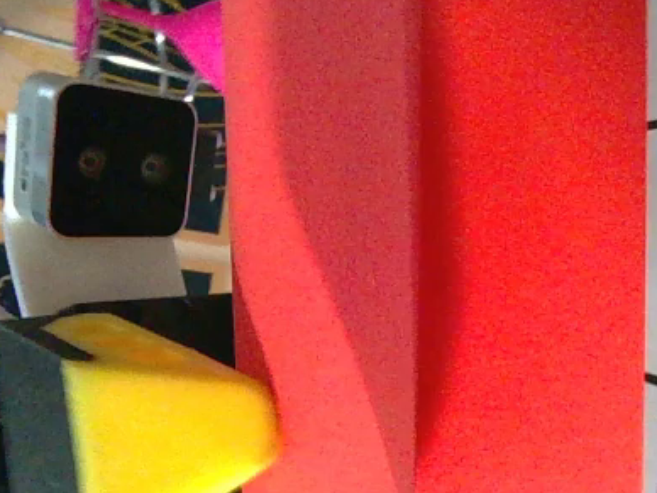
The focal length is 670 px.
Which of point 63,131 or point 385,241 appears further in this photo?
point 63,131

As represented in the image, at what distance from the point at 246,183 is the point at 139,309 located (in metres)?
0.084

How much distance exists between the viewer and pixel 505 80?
0.370 ft

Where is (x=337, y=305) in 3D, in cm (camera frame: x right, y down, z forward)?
(0.2, 1.1, 11.8)

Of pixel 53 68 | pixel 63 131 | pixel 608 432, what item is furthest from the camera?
pixel 53 68

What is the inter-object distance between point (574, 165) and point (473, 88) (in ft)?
0.071

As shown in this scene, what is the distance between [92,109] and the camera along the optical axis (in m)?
0.195

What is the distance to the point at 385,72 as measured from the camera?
0.114m

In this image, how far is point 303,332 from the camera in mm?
123

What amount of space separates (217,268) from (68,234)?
561 mm

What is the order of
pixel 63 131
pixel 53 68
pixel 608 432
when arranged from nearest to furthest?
pixel 608 432 < pixel 63 131 < pixel 53 68

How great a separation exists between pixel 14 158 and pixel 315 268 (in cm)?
12.1

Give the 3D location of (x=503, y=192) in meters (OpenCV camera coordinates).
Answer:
(0.030, -0.009, 0.113)

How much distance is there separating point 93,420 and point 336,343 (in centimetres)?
4.8

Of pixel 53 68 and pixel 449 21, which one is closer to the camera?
pixel 449 21

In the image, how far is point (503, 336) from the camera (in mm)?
112

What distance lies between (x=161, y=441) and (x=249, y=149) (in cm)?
5.6

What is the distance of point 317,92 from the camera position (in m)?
0.120

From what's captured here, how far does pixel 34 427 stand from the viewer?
5.58 inches

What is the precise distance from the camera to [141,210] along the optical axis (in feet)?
0.700

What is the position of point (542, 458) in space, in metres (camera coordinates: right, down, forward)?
(0.037, 0.036, 0.109)

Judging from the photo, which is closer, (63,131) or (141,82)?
(63,131)

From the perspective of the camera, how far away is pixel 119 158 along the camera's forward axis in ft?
0.673
